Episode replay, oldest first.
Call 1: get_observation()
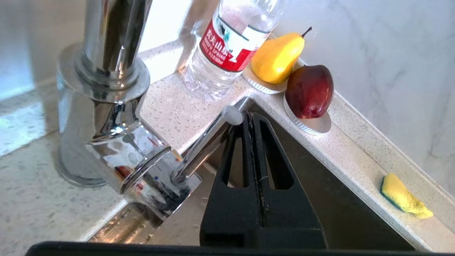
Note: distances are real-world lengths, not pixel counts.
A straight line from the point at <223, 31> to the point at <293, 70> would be 19 centimetres long.
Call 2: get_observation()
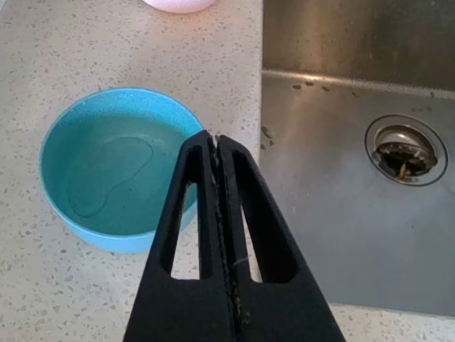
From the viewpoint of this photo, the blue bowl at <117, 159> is 30 centimetres away.
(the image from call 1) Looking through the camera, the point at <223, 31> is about 26 centimetres away.
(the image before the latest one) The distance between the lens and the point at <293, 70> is 41 centimetres.
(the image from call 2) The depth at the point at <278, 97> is 57 centimetres.
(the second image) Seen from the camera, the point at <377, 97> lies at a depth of 58 centimetres.
